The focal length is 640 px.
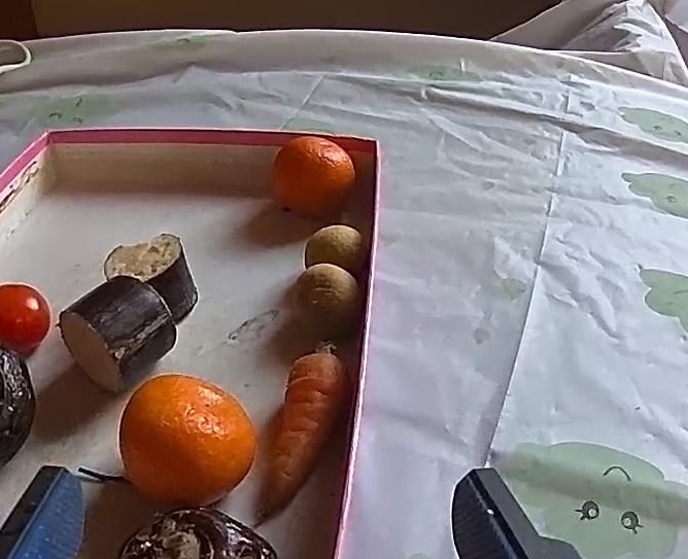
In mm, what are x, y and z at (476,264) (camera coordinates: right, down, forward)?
(60, -7, 283)

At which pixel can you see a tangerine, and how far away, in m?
(186, 440), 0.165 m

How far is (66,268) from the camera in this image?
0.272 m

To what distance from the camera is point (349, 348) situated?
0.746ft

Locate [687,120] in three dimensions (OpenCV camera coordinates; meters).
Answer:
(0.255, -0.117, 0.407)

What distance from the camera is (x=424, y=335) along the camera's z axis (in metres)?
0.247

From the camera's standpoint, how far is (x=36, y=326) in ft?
0.728

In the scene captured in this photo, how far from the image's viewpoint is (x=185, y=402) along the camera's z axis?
6.76 inches

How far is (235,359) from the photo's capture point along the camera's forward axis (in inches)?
9.09

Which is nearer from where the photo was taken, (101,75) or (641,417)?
(641,417)

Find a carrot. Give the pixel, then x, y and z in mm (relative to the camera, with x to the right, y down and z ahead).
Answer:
(305,424), at (-12, 45, 192)

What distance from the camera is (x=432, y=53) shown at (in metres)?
0.460

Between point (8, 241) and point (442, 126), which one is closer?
point (8, 241)

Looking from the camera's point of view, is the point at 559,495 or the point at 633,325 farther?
the point at 633,325

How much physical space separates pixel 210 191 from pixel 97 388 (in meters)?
0.138

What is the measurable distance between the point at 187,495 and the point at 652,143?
1.166ft

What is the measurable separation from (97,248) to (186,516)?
0.552 feet

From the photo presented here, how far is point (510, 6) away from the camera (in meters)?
1.142

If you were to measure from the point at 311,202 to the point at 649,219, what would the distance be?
0.181 meters
